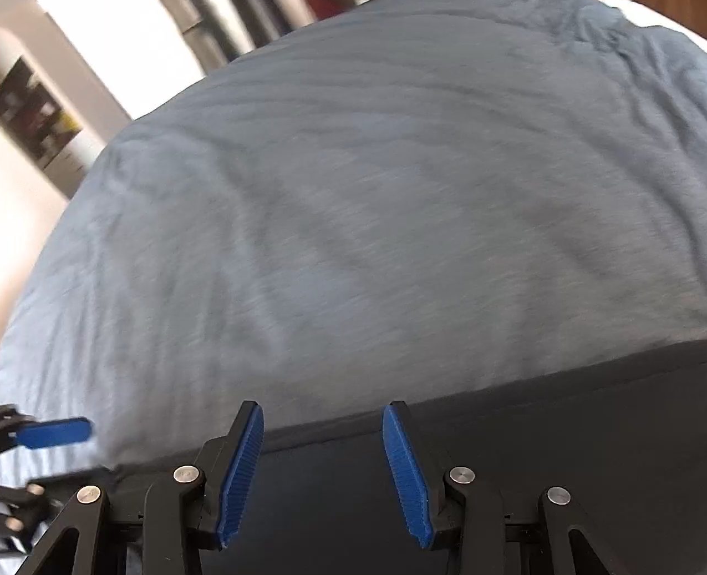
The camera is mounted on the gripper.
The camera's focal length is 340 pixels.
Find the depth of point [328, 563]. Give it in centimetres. 12 cm
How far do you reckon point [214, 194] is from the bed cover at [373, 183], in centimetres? 20 cm
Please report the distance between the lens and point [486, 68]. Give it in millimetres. 372 mm
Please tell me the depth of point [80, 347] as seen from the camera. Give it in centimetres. 31 cm
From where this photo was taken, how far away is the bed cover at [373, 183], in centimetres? 29 cm
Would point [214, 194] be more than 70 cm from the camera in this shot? Nope
